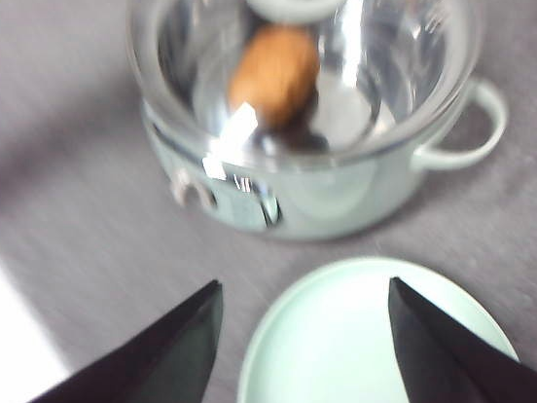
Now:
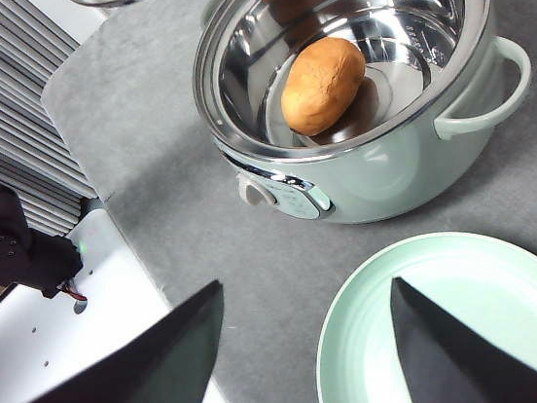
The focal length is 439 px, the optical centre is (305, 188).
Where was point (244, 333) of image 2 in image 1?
hidden
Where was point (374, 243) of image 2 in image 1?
[302, 262]
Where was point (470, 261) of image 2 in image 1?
hidden
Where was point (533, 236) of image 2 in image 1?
[454, 270]
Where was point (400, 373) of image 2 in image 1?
out of view
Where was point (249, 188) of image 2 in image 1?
[188, 185]
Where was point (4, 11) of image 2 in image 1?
out of view
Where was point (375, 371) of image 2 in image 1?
[298, 401]
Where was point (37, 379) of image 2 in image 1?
out of view
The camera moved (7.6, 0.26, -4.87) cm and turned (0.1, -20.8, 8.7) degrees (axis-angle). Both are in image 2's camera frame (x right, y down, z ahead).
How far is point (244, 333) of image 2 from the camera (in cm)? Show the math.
Same point in image 1: hidden, so can't triangulate
Depth by eye: about 40.7 cm
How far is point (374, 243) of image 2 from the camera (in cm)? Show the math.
Same point in image 1: (302, 262)
Lens distortion: small
With the camera's turn undone = (302, 262) rotated by (-0.1, 20.8, -8.7) degrees = (480, 255)
Parallax in x = 480 - 374 = 106 px
Pixels from centre = 480 - 305 = 175 px
Depth = (focal length * move right - pixels from centre * move ahead) / parallax = (439 * 7.6 - 175 * (-4.87)) / 106 = (3336.4 - (-852.25)) / 106 = 4188.65 / 106 = 39.5 cm
